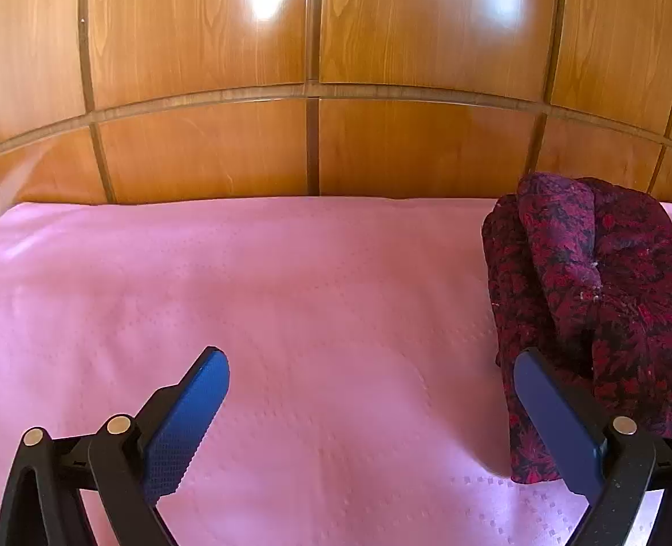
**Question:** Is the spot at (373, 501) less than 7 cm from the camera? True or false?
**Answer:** False

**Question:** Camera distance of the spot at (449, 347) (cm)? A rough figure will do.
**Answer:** ~27 cm

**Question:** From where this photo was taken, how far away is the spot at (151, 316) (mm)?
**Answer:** ~294 mm

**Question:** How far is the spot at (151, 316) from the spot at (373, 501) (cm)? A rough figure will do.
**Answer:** ~24 cm

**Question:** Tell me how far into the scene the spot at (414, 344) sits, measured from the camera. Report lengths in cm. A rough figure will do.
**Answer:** ~28 cm

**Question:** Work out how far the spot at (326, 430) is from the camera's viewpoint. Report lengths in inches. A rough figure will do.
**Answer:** ~9 in

